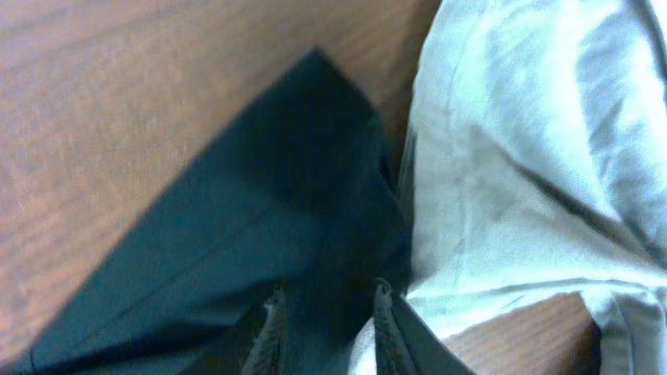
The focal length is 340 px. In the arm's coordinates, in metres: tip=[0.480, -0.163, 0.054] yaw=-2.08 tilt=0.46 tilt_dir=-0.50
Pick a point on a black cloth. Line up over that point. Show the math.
Black cloth: at (276, 215)
Spot straight below the gripper: (330, 267)
Gap right in the picture ≈ -0.025 m
Gap up in the picture ≈ 0.024 m
Picture right, in the arm's axes = (cos(yaw), sin(yaw)) = (cos(-2.08), sin(-2.08)) = (-0.487, -0.873)
Picture up, in the arm's axes = (-sin(yaw), cos(yaw)) = (0.873, -0.487)
Move = gap right · picture right + gap up · picture up = -0.025 · (-0.487, -0.873) + 0.024 · (0.873, -0.487) = (0.033, 0.010) m
Goal = tip + move = (0.480, -0.163) + (0.033, 0.010) = (0.513, -0.153) m
Length of the move = √(0.033² + 0.010²) = 0.034 m
Lined up to begin with (within 0.02 m)? 0.034 ≥ 0.02, so no
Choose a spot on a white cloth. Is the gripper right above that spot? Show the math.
White cloth: at (538, 102)
Spot straight below the gripper: (330, 267)
Gap right in the picture ≈ 0.085 m
Gap up in the picture ≈ 0.071 m
Picture right, in the arm's axes = (cos(yaw), sin(yaw)) = (cos(-2.08), sin(-2.08)) = (-0.487, -0.873)
Picture up, in the arm's axes = (-sin(yaw), cos(yaw)) = (0.873, -0.487)
Move = gap right · picture right + gap up · picture up = 0.085 · (-0.487, -0.873) + 0.071 · (0.873, -0.487) = (0.021, -0.109) m
Goal = tip + move = (0.480, -0.163) + (0.021, -0.109) = (0.501, -0.272) m
Length of the move = √(0.021² + (-0.109)²) = 0.111 m
Lined up (within 0.02 m)? 0.111 ≥ 0.02, so no
